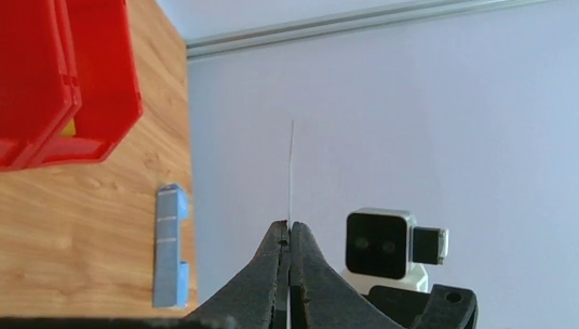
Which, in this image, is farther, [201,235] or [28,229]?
[201,235]

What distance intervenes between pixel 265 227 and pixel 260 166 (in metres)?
0.11

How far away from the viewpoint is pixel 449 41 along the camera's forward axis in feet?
2.84

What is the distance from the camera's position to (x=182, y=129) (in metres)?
0.79

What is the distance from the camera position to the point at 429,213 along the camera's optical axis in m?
0.78

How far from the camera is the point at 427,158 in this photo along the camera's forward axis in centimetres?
81.0

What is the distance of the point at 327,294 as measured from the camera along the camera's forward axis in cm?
8.7

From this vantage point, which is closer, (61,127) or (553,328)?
(61,127)

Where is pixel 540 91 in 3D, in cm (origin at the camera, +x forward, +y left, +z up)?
(81.0, -43.8, 12.7)

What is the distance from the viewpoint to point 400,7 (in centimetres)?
87.8

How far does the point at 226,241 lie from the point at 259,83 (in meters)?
0.31

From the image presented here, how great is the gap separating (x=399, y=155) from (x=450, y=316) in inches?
23.93

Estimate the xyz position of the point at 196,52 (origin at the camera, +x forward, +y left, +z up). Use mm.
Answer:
(924, 183, 219)

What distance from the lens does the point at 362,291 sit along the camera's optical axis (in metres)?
0.29

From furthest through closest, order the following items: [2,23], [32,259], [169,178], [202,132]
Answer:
[202,132] → [169,178] → [32,259] → [2,23]

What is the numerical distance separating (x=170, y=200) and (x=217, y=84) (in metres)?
0.34

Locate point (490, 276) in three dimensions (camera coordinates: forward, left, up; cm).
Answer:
(73.8, -32.3, -17.9)

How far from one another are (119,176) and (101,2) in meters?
0.20

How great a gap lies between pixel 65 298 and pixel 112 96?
0.19 metres

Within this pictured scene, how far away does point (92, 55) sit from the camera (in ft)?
1.44

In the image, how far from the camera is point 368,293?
273 millimetres

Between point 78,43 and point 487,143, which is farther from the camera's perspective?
point 487,143

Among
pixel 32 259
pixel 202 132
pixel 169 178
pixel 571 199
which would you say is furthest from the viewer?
pixel 202 132
